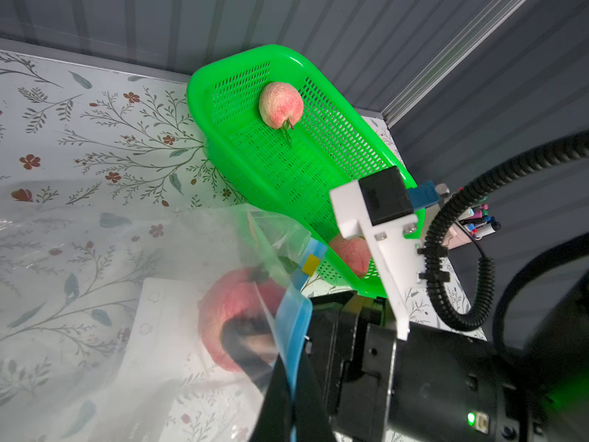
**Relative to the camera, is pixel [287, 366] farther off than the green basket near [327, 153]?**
no

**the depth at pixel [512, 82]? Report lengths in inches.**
20.4 inches

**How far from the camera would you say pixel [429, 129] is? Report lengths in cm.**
66.4 centimeters

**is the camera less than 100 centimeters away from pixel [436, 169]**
yes

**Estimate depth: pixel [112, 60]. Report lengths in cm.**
36.1 centimeters

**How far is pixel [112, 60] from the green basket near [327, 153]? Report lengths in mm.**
367 millimeters

